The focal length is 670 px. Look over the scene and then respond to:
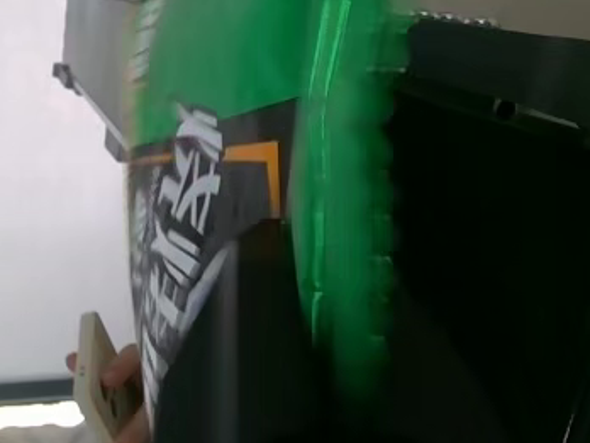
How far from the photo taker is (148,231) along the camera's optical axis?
5.78 inches

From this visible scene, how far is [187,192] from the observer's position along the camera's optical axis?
5.02 inches

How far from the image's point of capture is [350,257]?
6.8 cm

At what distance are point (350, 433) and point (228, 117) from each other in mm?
63

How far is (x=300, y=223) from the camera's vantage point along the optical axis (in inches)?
2.83

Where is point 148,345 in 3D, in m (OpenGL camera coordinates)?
(-0.032, -0.027, -0.144)

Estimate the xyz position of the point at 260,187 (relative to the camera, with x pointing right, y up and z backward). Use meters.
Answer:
(-0.006, 0.005, -0.105)

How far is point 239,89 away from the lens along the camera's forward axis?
10.8 centimetres

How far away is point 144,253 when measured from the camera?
149 mm

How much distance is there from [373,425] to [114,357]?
477 millimetres

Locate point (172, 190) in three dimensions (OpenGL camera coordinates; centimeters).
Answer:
(-2.5, 0.6, -13.4)

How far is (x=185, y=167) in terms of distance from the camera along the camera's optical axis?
128 millimetres

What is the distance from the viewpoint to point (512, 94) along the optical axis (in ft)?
0.367

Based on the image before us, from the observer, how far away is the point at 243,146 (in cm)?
10.8
